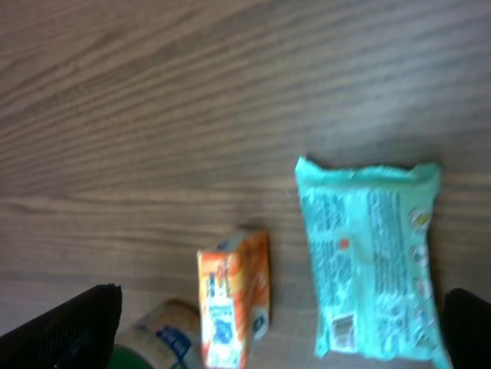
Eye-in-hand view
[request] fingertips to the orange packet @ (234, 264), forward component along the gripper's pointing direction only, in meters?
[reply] Close to 0.079 meters.
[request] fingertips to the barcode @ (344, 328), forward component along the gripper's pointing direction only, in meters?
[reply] Close to 0.073 meters.
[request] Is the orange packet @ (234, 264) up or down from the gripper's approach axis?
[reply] You'd move down.
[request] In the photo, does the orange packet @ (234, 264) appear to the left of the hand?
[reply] Yes
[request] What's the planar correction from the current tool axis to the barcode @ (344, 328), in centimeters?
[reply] Move 3.6 centimeters right and 9.2 centimeters down.
